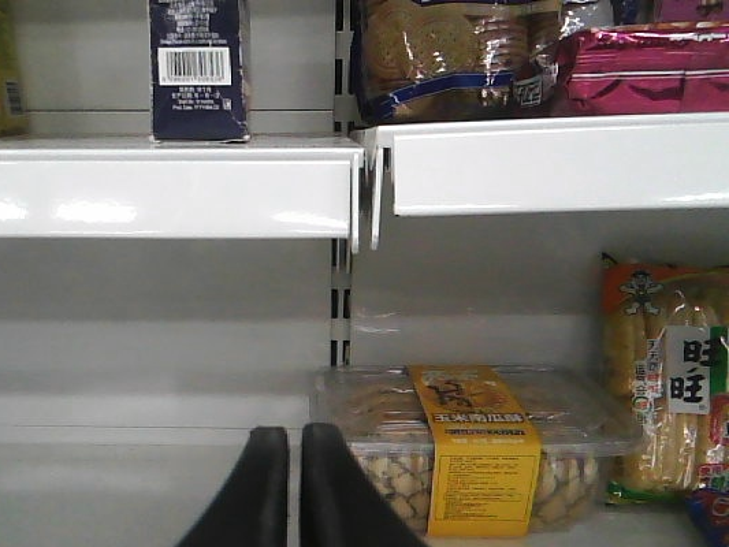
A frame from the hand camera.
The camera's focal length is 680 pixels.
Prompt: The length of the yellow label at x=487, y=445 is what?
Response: My estimate is 14.2 centimetres.

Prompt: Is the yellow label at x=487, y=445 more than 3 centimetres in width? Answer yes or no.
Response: yes

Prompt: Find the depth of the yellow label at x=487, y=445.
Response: The depth is 47.0 centimetres.

